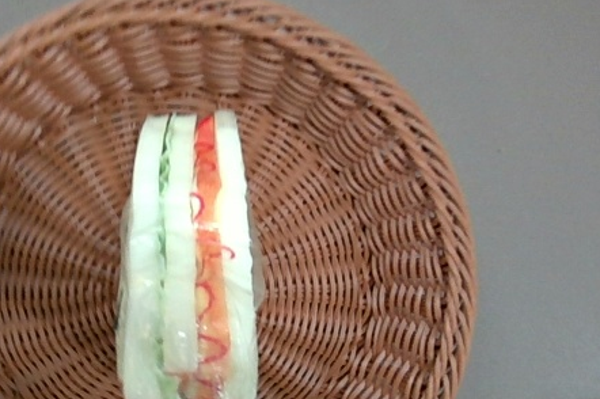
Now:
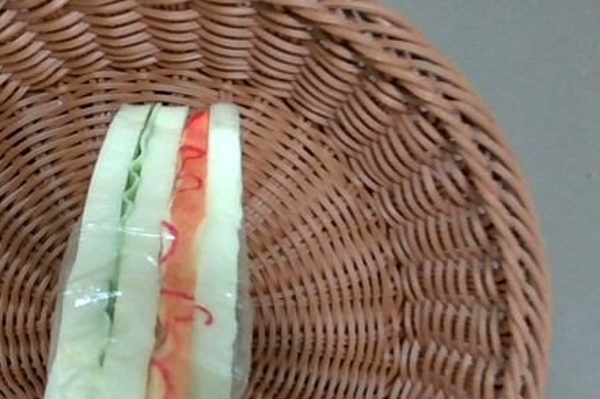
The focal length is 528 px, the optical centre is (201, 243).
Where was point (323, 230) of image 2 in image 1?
[304, 202]
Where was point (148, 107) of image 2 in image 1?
[167, 117]
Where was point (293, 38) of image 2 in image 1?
[272, 60]
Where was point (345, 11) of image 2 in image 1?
[307, 39]
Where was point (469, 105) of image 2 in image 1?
[400, 99]
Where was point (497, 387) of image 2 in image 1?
[443, 306]
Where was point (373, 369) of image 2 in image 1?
[352, 311]
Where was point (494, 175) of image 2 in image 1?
[423, 147]
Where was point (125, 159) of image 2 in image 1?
[156, 153]
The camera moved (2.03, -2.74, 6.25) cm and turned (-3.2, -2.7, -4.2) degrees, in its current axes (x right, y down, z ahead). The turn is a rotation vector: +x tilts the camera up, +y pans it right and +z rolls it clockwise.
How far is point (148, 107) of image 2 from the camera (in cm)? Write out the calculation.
In image 1: (167, 117)
Lens distortion: small
With the camera's turn undone = (167, 117) rotated by (3.2, 2.7, 4.2) degrees = (202, 84)
Disparity in x = 202 - 148 = 54 px
Pixels from centre = 202 - 201 = 1 px
Depth = (focal length × move right - pixels from centre × move ahead) / disparity = (528 × 2.03 - 1 × 6.25) / 54 = (1071.84 - 6.25) / 54 = 1065.59 / 54 = 19.7 cm
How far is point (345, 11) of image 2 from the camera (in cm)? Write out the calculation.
In image 1: (307, 39)
Lens distortion: small
With the camera's turn undone = (307, 39) rotated by (3.2, 2.7, 4.2) degrees = (352, 11)
Disparity in x = 352 - 345 = 7 px, too small to triangulate
Depth ≈ 16.9 cm
